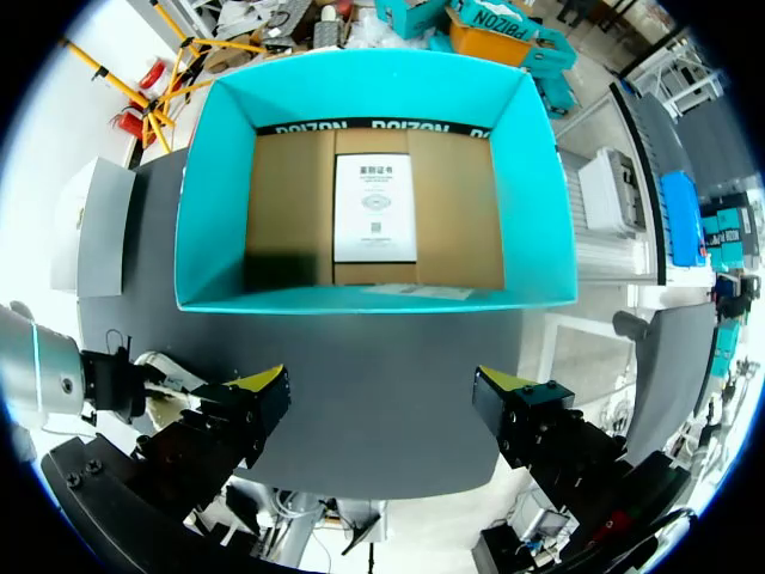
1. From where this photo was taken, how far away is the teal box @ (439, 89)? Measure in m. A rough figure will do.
~0.25 m
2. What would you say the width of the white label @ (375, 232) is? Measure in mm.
~112 mm
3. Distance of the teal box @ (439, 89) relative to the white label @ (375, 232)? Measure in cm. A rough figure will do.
~22 cm
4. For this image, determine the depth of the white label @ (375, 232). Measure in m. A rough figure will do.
~0.35 m
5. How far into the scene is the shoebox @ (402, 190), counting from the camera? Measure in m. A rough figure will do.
~0.35 m
